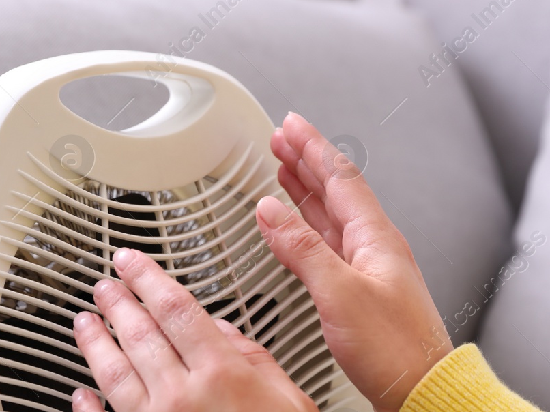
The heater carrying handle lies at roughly 467 millimeters from the camera.
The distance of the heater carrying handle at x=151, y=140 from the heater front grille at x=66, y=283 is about 80 millimeters.
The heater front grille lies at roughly 441 millimeters from the camera.
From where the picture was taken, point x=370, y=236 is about 495 millimeters away.
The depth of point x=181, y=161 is 476 millimeters.
